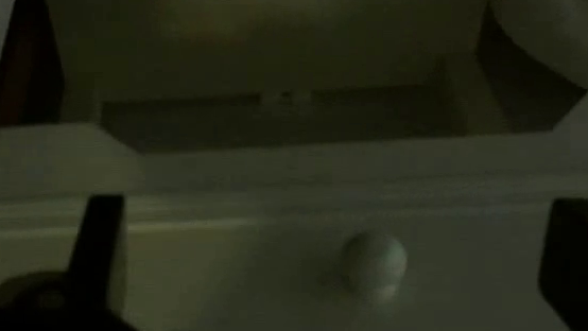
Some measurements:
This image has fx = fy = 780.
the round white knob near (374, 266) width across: 2 centimeters.
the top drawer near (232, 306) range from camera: 24 centimeters.
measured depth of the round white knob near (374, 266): 23 centimeters.
